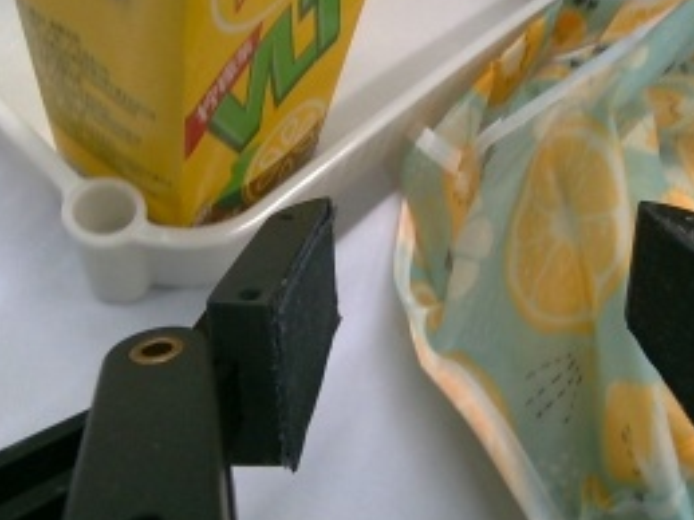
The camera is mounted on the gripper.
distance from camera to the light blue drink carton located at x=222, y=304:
Not in view
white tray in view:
YES
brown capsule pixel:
Brown capsule not visible
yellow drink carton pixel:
x=199, y=41
